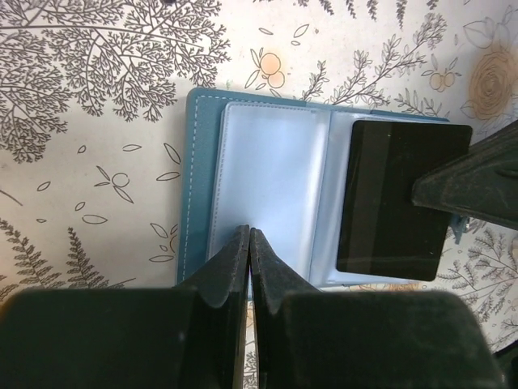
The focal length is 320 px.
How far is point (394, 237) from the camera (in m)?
0.167
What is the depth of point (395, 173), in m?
0.157
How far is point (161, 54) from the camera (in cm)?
13.2
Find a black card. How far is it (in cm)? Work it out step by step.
Pixel: (391, 237)
Opposite edges: (394, 276), (412, 123)
Span in the image = √((412 − 394)² + (276 − 123)²) = 154 px
Real span ≈ 8.2 cm
Depth = focal length × real span ÷ span in the image = 320 × 8.2 ÷ 154 = 17.0 cm
